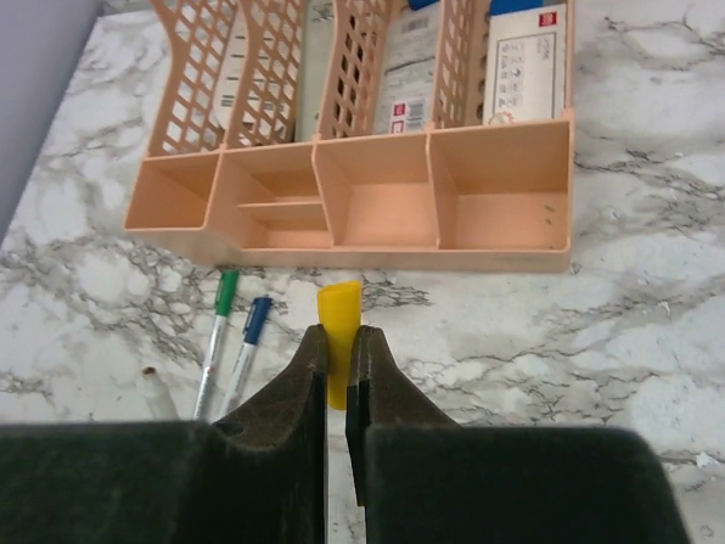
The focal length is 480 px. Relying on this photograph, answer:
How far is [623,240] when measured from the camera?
0.317 m

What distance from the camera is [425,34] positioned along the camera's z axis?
1.339ft

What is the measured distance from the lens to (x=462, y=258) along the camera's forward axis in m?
0.326

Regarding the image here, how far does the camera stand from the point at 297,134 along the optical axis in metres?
0.398

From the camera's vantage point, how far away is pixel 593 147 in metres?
0.345

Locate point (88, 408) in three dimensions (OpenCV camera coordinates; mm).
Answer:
(-261, 130, 453)

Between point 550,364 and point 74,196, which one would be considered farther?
point 74,196

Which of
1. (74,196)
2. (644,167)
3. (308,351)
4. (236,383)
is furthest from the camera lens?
(74,196)

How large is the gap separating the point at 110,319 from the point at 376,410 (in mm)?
470

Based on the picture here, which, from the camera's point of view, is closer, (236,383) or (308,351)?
(308,351)

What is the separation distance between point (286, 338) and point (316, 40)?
0.252 m

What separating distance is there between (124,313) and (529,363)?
0.380 m

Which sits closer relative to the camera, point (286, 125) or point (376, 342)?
point (376, 342)

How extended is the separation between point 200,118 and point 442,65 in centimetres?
26.2

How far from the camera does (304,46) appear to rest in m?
0.411

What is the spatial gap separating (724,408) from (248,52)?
16.08 inches

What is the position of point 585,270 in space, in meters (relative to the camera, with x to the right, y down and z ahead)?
(0.151, -0.001, 0.321)

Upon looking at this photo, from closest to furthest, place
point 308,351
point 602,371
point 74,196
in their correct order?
point 308,351 < point 602,371 < point 74,196

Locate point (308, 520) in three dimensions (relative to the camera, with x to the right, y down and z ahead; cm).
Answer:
(-0.7, 3.4, 6.5)

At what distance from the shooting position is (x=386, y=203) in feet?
1.197

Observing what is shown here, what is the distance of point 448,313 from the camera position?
1.142ft

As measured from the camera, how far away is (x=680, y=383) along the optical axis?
0.280 m

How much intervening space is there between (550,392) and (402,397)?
252 millimetres
